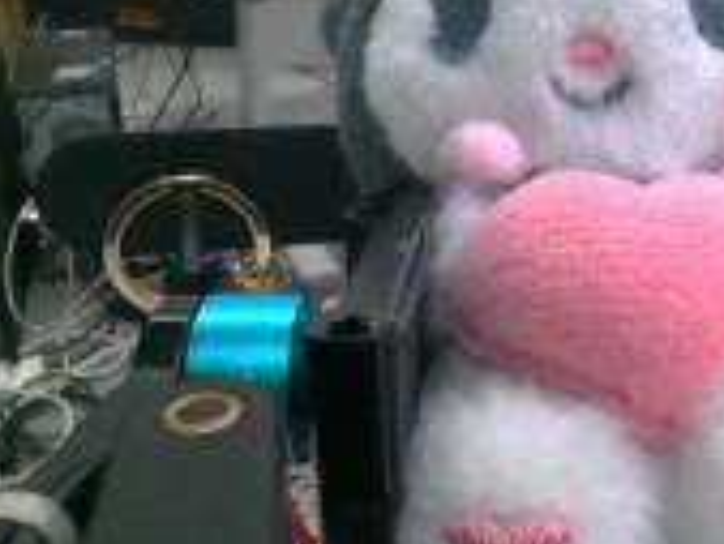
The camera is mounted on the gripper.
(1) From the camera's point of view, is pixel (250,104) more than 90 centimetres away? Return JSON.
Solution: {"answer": true}
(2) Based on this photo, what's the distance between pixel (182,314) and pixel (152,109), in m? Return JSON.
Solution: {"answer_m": 2.325}
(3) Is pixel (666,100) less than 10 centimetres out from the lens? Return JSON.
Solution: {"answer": true}
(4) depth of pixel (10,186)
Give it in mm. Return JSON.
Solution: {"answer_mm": 1469}
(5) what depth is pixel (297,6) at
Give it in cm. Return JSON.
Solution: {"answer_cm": 168.8}
